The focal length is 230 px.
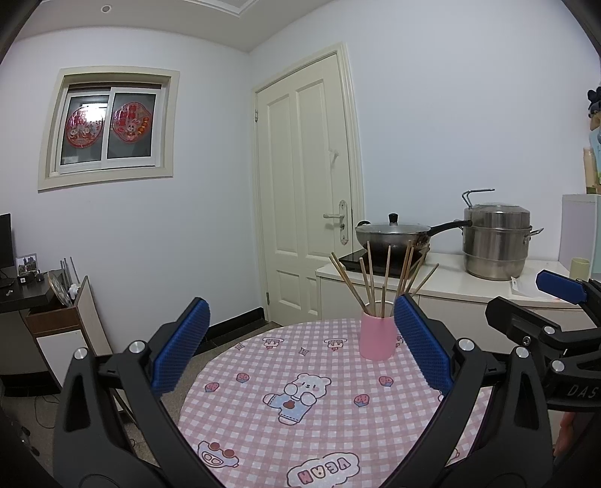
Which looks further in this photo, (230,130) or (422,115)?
(230,130)

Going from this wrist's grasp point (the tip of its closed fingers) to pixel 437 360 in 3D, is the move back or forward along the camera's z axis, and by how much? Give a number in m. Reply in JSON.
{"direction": "back", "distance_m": 0.063}

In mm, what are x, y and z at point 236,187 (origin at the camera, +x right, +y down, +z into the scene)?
(-530, -357, 1785)

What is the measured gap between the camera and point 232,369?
1.326 feet

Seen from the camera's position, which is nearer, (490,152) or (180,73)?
(490,152)

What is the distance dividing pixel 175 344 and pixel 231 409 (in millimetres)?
337

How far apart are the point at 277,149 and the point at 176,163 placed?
742 mm

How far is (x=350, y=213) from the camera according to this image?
1.291 meters

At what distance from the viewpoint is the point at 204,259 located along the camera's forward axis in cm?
161.5

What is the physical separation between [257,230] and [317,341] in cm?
146.6

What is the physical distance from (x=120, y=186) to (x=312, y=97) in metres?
1.391

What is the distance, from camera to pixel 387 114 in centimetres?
105.1

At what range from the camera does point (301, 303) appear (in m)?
1.672

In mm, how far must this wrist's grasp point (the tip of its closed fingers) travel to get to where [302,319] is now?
1675

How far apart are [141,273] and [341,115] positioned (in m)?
1.617

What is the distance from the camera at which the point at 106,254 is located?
1.075 meters

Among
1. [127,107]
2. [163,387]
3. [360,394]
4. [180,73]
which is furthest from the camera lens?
[180,73]

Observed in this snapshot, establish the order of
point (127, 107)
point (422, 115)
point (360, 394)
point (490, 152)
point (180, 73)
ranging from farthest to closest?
point (180, 73)
point (127, 107)
point (422, 115)
point (490, 152)
point (360, 394)

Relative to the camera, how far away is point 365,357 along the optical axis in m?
0.426

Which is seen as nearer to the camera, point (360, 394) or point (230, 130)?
point (360, 394)

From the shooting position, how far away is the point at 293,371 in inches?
15.86

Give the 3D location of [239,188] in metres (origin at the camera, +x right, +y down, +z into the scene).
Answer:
(-0.510, -0.347, 1.803)

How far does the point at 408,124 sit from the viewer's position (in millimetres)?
986

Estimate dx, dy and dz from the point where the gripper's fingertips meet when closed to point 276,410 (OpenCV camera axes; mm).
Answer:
(-42, 258, 166)

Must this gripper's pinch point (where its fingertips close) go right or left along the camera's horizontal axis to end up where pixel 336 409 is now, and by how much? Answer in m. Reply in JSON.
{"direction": "right", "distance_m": 0.055}

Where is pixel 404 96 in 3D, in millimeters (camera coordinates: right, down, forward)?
(524, -697, 965)

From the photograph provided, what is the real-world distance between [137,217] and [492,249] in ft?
5.948
